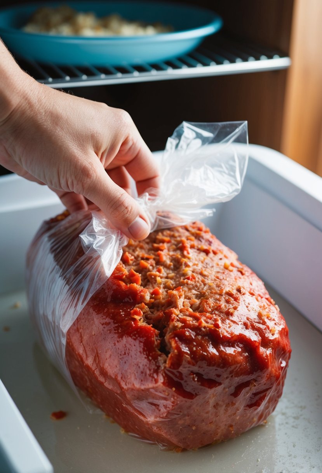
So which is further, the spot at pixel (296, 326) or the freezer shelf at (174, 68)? The freezer shelf at (174, 68)
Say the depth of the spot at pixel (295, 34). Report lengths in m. About 1.306 metres
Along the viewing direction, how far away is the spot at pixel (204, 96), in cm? About 150.5 centimetres
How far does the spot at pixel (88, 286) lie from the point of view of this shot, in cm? About 91.8 centimetres
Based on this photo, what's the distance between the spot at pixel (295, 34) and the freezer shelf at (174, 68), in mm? About 201 millimetres
